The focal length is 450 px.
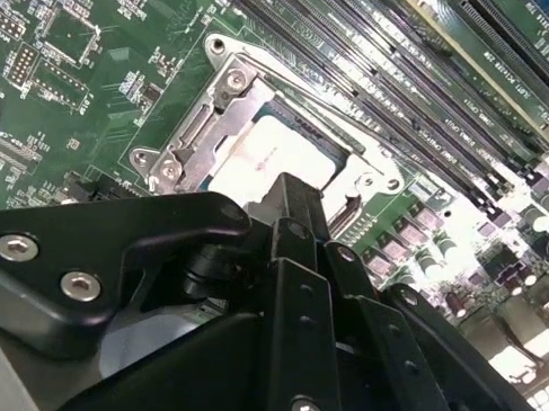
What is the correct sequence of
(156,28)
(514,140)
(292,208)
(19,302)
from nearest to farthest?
(19,302)
(292,208)
(156,28)
(514,140)

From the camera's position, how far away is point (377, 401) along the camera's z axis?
8.0cm

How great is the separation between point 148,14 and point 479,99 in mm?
133

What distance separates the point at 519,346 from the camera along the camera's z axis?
0.710 ft

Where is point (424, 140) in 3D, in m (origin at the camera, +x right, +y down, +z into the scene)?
(0.063, -0.027, 0.191)

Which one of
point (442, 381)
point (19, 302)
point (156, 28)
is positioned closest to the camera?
point (19, 302)

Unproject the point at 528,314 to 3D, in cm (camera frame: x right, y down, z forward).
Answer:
(12.6, 5.4, 22.1)

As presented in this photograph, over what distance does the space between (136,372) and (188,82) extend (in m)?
0.13

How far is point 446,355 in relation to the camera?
0.10m

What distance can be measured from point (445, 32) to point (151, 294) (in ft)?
0.47

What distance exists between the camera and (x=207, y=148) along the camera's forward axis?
0.596ft

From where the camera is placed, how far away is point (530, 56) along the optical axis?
169 millimetres

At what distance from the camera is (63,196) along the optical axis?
19.4 centimetres

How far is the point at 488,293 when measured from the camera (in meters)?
0.23

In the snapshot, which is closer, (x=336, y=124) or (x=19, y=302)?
(x=19, y=302)

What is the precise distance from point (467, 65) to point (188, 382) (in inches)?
6.42

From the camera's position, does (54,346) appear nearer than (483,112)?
Yes

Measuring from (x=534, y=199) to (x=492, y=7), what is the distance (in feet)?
0.30

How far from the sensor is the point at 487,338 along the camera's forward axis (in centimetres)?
22.5

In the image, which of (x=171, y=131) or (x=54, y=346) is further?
(x=171, y=131)

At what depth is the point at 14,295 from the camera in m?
0.06

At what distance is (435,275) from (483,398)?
128 mm

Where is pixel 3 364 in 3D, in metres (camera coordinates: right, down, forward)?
(-0.040, 0.024, 0.064)
